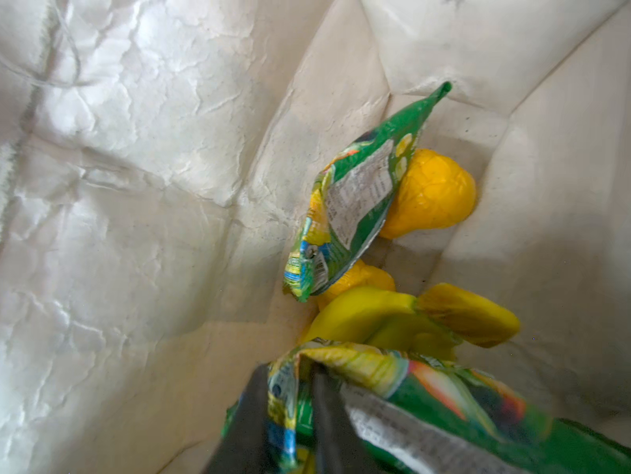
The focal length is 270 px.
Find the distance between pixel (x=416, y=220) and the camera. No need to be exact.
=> Approx. 0.22 m.
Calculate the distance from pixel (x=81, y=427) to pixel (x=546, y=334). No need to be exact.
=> Approx. 0.26 m.
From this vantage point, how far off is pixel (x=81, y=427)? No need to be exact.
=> Approx. 0.12 m.
